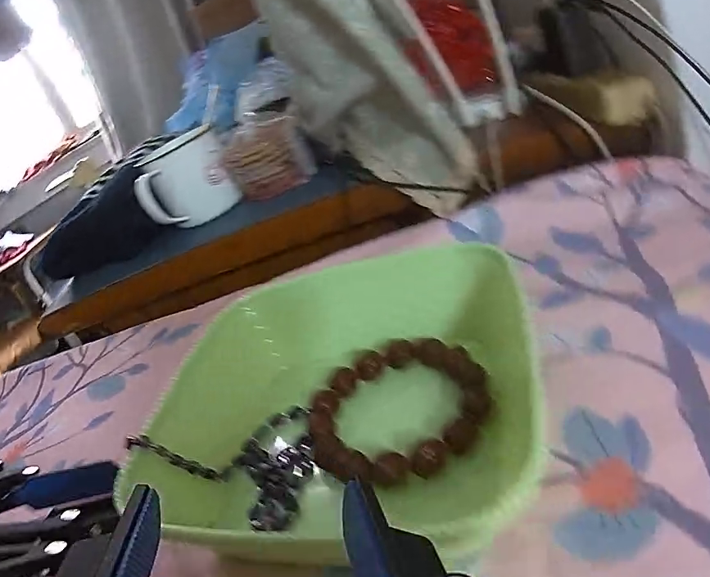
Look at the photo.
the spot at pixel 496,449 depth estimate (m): 0.201
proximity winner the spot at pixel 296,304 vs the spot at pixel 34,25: spot at pixel 296,304
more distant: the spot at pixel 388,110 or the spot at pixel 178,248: spot at pixel 178,248
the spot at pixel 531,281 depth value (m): 0.310
